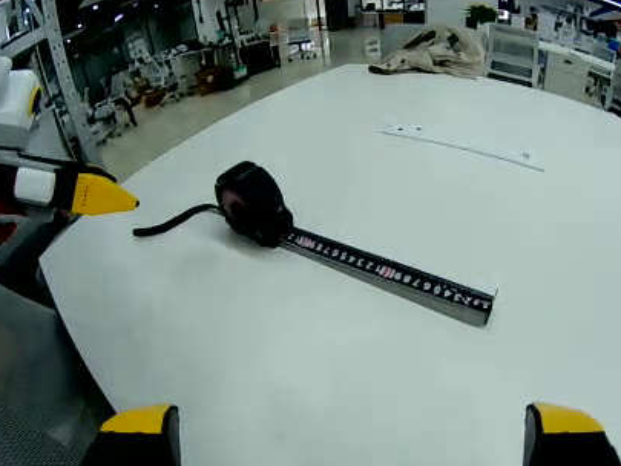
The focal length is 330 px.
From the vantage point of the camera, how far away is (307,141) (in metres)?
0.581

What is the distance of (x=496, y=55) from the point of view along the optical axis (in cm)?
227.4

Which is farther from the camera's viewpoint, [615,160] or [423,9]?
[423,9]

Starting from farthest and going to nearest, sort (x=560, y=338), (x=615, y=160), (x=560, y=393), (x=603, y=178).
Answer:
(x=615, y=160) > (x=603, y=178) > (x=560, y=338) > (x=560, y=393)

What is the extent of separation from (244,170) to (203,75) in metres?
4.608

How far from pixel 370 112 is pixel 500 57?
2593 mm

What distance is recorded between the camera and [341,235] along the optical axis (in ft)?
1.199

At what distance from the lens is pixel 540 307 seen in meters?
0.241

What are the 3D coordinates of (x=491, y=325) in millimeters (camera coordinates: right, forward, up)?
(155, 241, -79)

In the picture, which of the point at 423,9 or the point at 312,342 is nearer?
the point at 312,342

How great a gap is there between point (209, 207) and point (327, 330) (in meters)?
0.273

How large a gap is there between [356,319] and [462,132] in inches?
17.32

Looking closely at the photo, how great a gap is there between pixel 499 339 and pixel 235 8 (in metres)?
6.078

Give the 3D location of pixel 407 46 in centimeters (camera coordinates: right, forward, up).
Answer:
(35.4, 109.6, 74.9)

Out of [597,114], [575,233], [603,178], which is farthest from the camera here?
[597,114]

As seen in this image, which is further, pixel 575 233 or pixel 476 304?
pixel 575 233

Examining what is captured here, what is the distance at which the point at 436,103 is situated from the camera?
674 mm

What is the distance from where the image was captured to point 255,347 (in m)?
0.272

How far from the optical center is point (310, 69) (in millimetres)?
4232

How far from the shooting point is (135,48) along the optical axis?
171.56 inches

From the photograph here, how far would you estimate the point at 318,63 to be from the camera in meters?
4.516

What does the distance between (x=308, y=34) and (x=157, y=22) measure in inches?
111.21

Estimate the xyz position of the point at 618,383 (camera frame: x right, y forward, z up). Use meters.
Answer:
(0.260, 0.159, -0.126)
